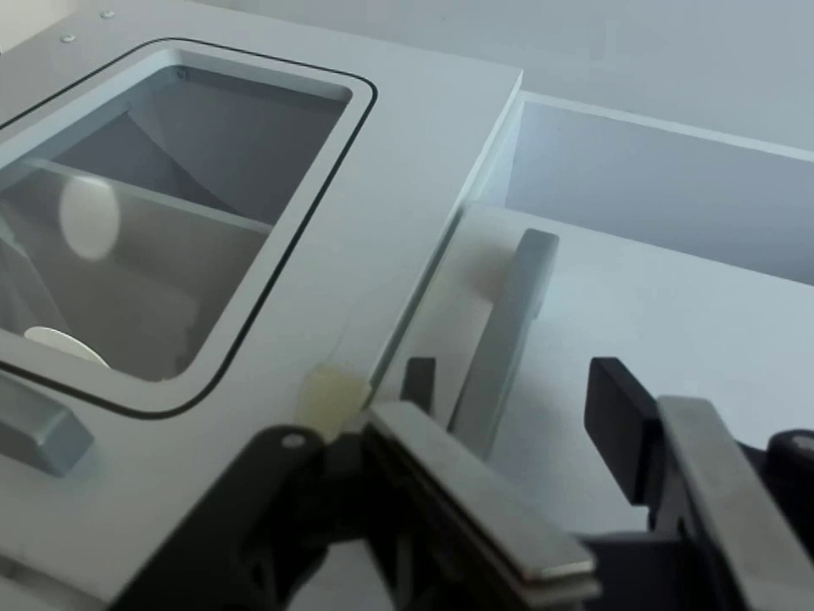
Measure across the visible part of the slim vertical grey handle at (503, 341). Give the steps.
True size: about 1.4 cm
Edges: (482, 334), (523, 348)
Apparent size = sqrt((523 - 482)^2 + (348 - 334)^2) = 43 px
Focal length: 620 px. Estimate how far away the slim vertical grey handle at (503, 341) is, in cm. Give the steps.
Depth = focal length * true size / apparent size = 620 * 1.4 / 43 = 20.2 cm
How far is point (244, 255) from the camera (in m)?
0.24
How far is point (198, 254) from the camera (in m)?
0.24
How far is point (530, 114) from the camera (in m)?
0.33
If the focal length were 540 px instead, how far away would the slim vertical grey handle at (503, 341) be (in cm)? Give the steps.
Depth = focal length * true size / apparent size = 540 * 1.4 / 43 = 17.6 cm
